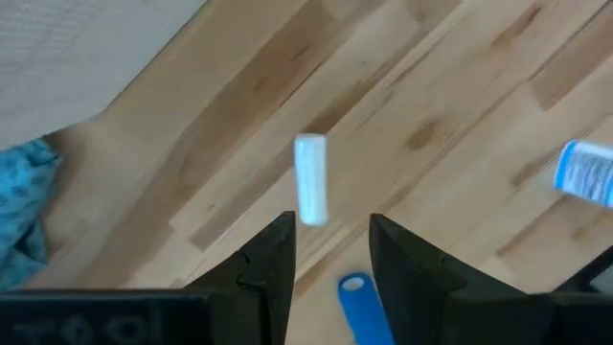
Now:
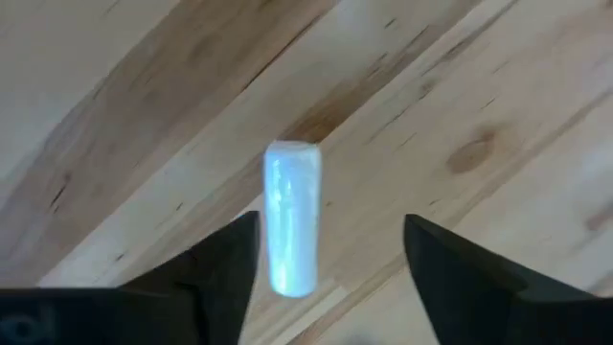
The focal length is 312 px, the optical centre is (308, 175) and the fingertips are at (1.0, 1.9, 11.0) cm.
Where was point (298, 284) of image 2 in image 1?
[318, 219]
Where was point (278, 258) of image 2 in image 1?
[305, 200]
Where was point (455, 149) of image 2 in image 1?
[411, 134]
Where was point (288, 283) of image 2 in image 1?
[312, 218]
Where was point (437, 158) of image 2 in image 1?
[400, 140]
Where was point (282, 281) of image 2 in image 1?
[308, 217]
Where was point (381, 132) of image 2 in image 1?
[363, 125]
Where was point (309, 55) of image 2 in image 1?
[318, 82]
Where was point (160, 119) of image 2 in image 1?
[236, 125]
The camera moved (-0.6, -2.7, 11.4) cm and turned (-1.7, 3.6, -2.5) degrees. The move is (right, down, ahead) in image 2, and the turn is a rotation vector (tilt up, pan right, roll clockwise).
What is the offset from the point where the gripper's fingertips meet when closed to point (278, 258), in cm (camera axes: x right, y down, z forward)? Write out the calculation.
In image 1: (305, 200)
Lens distortion: small
With the camera's turn undone = (305, 200) rotated by (1.7, -3.6, 2.5) degrees = (284, 190)
Parallax in y = 190 - 258 = -68 px
Pixels from centre = 190 - 175 = 15 px
Depth = (focal length * move down - pixels from centre * move ahead) / parallax = (312 * (-2.7) - 15 * 11.4) / (-68) = (-842.4 - 171) / (-68) = -1013.4 / (-68) = 14.9 cm
Right of the camera = (x - centre x) * depth / focal length = (278 - 308) * 14.9 / 312 = -1.4 cm
Down from the camera = (y - centre y) * depth / focal length = (258 - 175) * 14.9 / 312 = 4.0 cm
From the fingertips = (right, down, depth) - fingertips = (-1.4, 4.0, 14.9) - (1.0, 1.9, 11.0) = (-2.4, 2.1, 3.9) cm
Between the fingers? no
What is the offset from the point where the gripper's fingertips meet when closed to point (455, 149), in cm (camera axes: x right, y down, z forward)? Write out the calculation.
In image 1: (411, 134)
Lens distortion: small
With the camera's turn undone = (411, 134) rotated by (1.7, -3.6, 2.5) degrees = (392, 129)
Parallax in x = 392 - 455 = -63 px
Pixels from centre = 392 - 308 = 84 px
Depth = (focal length * move right - pixels from centre * move ahead) / parallax = (312 * (-0.6) - 84 * 11.4) / (-63) = (-187.2 - 957.6) / (-63) = -1144.8 / (-63) = 18.2 cm
Right of the camera = (x - centre x) * depth / focal length = (455 - 308) * 18.2 / 312 = 8.6 cm
Down from the camera = (y - centre y) * depth / focal length = (149 - 175) * 18.2 / 312 = -1.5 cm
From the fingertips = (right, down, depth) - fingertips = (8.6, -1.5, 18.2) - (1.0, 1.9, 11.0) = (7.6, -3.4, 7.2) cm
Between the fingers? no
